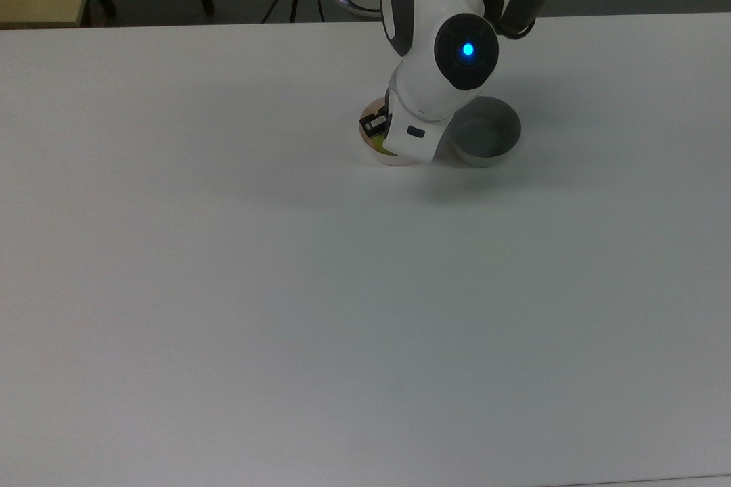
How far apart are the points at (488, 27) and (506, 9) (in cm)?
7.0
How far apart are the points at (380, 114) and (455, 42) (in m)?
0.260
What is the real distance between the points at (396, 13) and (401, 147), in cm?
16.1
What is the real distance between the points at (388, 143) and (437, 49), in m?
0.167
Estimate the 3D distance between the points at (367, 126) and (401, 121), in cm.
11.6
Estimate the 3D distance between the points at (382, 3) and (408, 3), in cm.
6.0
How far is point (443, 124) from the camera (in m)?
0.736
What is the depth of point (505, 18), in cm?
66.3
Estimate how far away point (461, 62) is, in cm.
59.6
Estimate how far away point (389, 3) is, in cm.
63.7
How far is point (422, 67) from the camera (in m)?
0.611
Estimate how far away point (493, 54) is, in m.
0.605
